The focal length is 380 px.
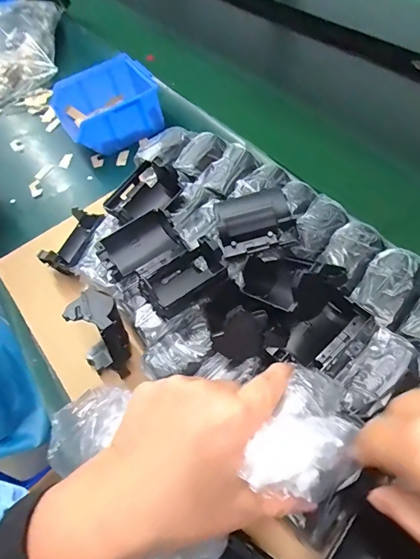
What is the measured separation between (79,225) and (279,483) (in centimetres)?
35.7

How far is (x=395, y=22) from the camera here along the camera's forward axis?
860mm

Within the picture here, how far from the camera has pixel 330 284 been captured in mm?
271

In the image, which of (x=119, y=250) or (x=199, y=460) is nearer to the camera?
(x=199, y=460)

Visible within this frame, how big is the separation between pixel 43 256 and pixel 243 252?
20.5 centimetres

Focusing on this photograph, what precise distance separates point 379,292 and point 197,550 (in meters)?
0.22

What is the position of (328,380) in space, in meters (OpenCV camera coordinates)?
(0.072, 0.061, 0.233)

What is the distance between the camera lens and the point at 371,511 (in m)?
0.25

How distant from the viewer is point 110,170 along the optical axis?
1.789 feet

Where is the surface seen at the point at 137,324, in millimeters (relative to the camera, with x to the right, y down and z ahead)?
(-61, 38, 326)

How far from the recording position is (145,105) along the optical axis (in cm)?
50.9

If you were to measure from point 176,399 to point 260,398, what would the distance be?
4.6cm

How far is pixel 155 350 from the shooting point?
1.022ft

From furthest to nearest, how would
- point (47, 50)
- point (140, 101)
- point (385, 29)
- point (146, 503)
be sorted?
point (385, 29) → point (47, 50) → point (140, 101) → point (146, 503)

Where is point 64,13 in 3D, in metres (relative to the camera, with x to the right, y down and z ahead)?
(-0.303, -0.553, 0.799)

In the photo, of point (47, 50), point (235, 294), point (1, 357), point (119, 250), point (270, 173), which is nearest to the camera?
point (235, 294)

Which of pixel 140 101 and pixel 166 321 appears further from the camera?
pixel 140 101

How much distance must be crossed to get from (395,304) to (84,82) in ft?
1.70

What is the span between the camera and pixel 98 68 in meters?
0.56

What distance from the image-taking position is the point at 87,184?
0.53m

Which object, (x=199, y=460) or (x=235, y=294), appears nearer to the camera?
(x=199, y=460)

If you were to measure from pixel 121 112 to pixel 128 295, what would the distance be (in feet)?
0.91

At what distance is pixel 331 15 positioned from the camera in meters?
1.03
